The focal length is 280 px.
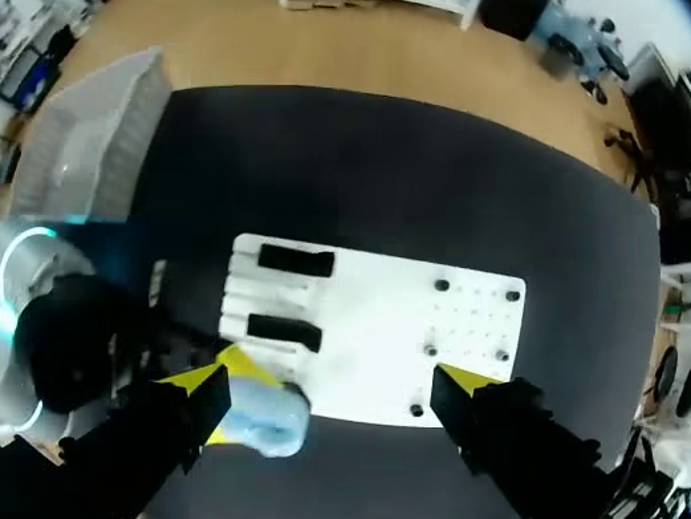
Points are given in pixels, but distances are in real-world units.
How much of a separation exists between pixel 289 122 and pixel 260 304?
195mm

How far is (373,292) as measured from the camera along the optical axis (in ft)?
0.82

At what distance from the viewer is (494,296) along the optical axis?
0.811 feet

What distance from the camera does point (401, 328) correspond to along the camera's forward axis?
24.4cm

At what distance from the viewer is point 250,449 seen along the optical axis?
23.3cm

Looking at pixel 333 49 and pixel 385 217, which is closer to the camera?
pixel 385 217

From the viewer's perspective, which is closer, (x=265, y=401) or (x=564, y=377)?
(x=265, y=401)

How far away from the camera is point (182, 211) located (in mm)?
268

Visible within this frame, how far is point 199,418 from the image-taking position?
0.07m

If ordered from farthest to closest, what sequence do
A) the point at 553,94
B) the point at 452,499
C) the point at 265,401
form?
the point at 553,94 > the point at 452,499 > the point at 265,401

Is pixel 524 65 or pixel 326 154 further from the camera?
pixel 524 65

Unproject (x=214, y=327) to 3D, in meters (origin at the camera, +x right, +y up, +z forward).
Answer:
(-0.130, -0.066, 0.251)

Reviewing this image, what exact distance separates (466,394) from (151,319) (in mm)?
170

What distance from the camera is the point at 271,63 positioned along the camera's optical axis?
1146 millimetres

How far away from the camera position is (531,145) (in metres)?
0.27

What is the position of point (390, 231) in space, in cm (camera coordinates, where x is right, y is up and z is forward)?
(4.2, 2.6, 26.0)

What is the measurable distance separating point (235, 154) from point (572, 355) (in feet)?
1.48

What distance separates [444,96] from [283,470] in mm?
1427

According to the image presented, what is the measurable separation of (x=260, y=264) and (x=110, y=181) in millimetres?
215

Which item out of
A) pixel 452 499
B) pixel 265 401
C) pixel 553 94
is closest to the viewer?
pixel 265 401

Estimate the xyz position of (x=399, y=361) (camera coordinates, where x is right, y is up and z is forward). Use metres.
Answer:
(0.050, -0.092, 0.240)

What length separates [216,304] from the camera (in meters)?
0.25

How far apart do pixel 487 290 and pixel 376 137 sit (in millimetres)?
191
